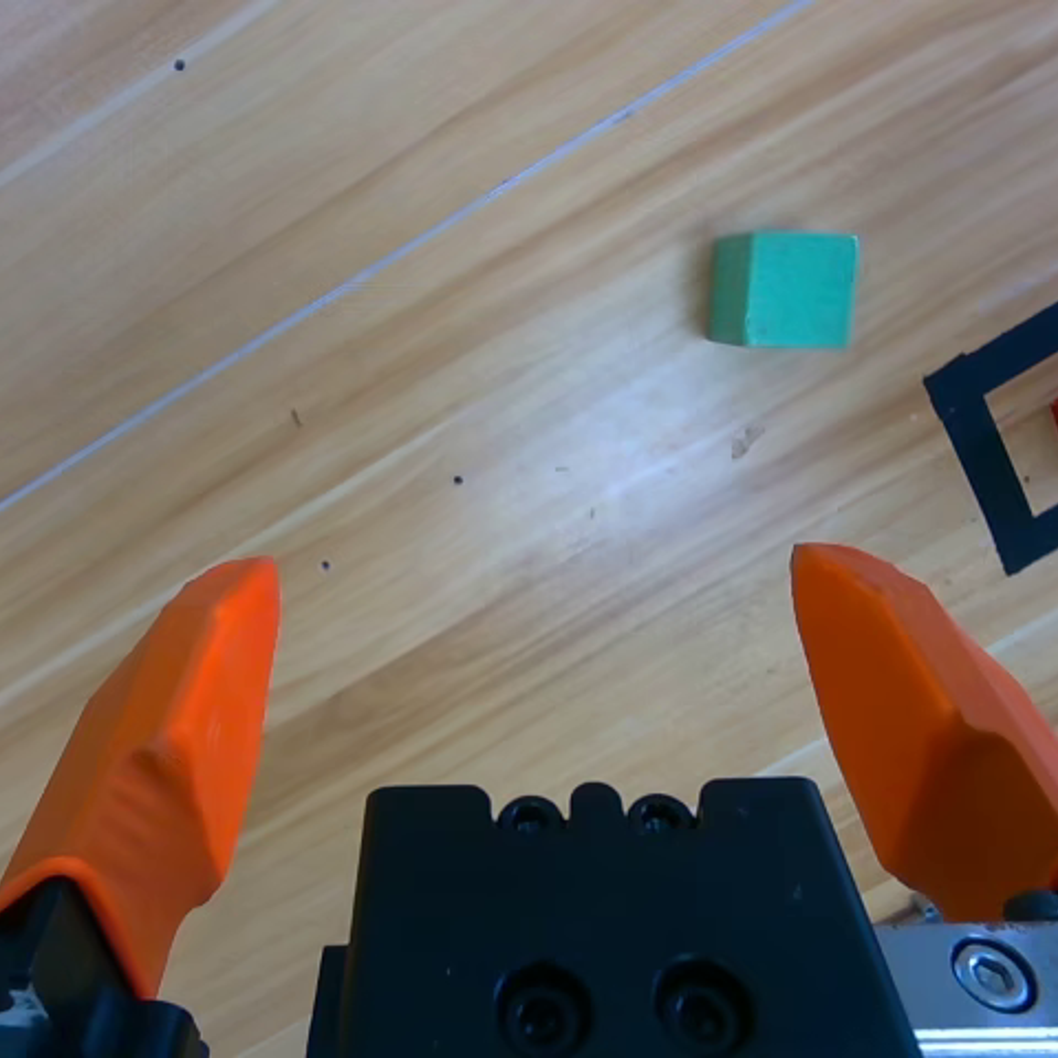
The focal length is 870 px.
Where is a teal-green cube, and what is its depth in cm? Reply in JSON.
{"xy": [781, 285], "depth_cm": 30.8}
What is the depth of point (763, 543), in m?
0.376
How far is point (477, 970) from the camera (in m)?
0.063
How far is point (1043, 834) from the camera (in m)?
0.083
